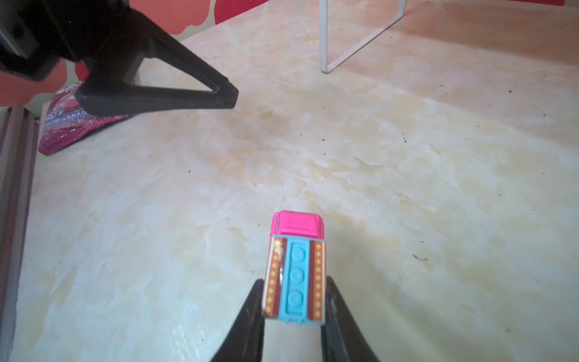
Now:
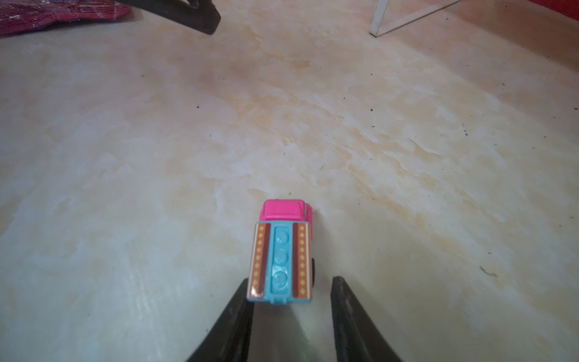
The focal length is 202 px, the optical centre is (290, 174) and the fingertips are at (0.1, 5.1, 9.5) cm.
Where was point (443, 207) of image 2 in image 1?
[383, 210]
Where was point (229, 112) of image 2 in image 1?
[212, 169]
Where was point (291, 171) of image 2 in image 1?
[259, 207]
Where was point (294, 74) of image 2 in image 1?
[261, 125]
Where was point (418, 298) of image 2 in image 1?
[360, 290]
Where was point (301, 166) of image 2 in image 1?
[267, 201]
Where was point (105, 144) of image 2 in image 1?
[127, 216]
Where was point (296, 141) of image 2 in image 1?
[263, 181]
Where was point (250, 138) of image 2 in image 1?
[228, 187]
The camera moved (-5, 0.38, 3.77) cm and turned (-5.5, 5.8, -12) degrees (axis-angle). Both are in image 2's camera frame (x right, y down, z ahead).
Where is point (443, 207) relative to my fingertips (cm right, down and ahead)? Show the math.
Match in image 1: (383, 210)
Lens distortion: small
With the camera's turn undone = (383, 210) rotated by (5.5, -5.8, 12) degrees = (351, 205)
Shift in x = 351 - 443 = -92 px
Pixels from centre = 351 - 290 = 61 px
Depth = (focal length * move right - pixels from centre * move ahead) / shift = (202 * (-5) - 61 * 3.77) / (-92) = (-1010 - 229.97) / (-92) = -1239.97 / (-92) = 13.5 cm
Right of the camera: about 10.2 cm
Down from the camera: about 2.0 cm
Offset = (right, down, depth) - fingertips = (10.2, 2.0, 13.5) - (0.1, 5.1, 9.5) = (10.1, -3.1, 4.0) cm
Is that point where the fingertips would close? no
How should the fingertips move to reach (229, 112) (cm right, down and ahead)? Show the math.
Match in image 1: (212, 169)
Lens distortion: small
With the camera's turn undone = (212, 169) rotated by (5.5, -5.8, 12) degrees = (192, 130)
Shift in x = 192 - 229 = -37 px
Pixels from centre = 192 - 290 = -98 px
Depth = (focal length * move right - pixels from centre * move ahead) / shift = (202 * (-5) - (-98) * 3.77) / (-37) = (-1010 - (-369.46)) / (-37) = -640.54 / (-37) = 17.3 cm
Right of the camera: about -5.3 cm
Down from the camera: about -5.0 cm
Offset = (right, down, depth) - fingertips = (-5.3, -5.0, 17.3) - (0.1, 5.1, 9.5) = (-5.4, -10.1, 7.8) cm
Is that point where the fingertips would close? no
